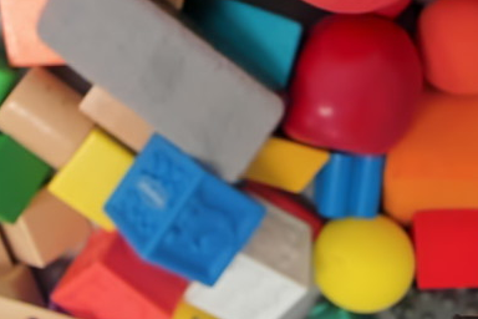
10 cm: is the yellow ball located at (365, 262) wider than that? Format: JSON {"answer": false}
